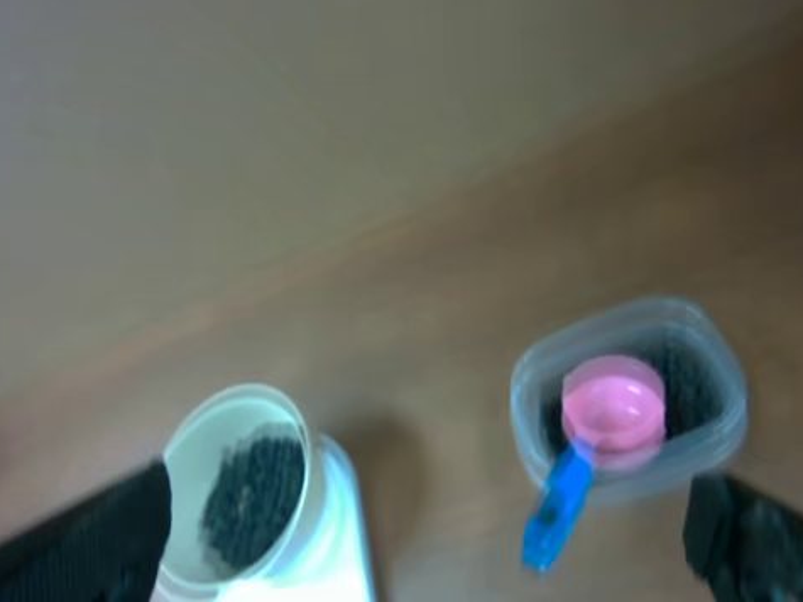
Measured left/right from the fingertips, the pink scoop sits 13.7cm to the right.
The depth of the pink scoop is 42.9cm.
